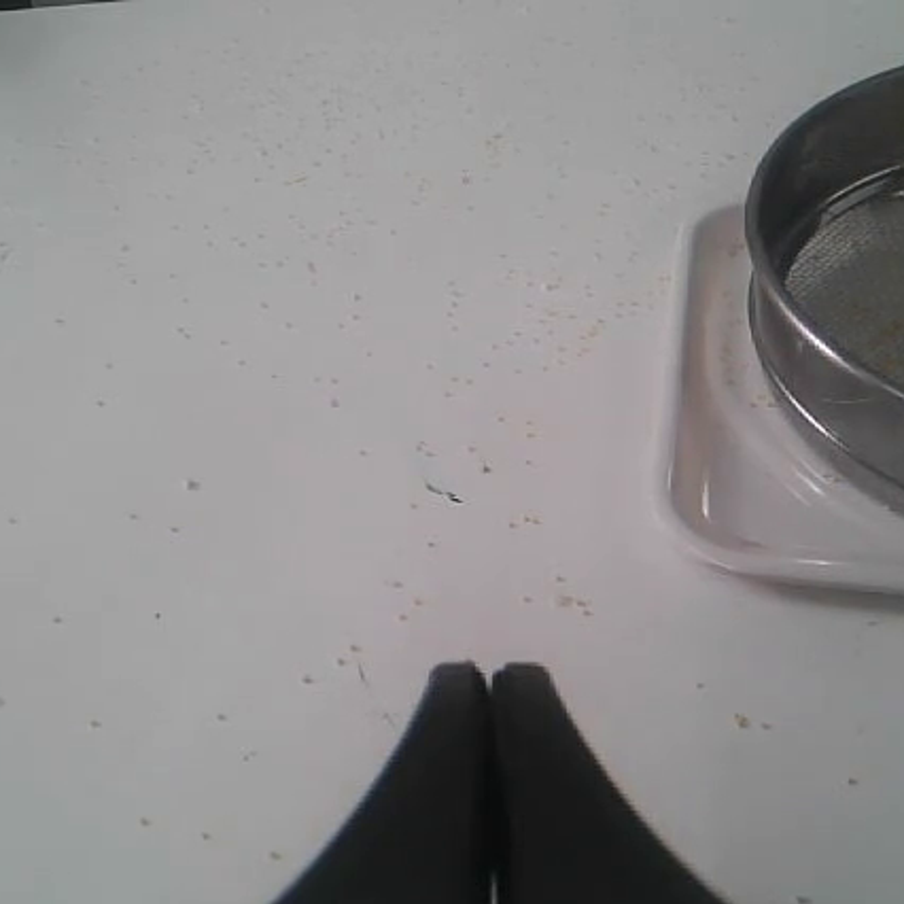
Where's the tray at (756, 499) relative to the claw, left or right? It's right for the tray.
What distance along the pointing axis separates the jaws from the tray? It's 19.1 cm.
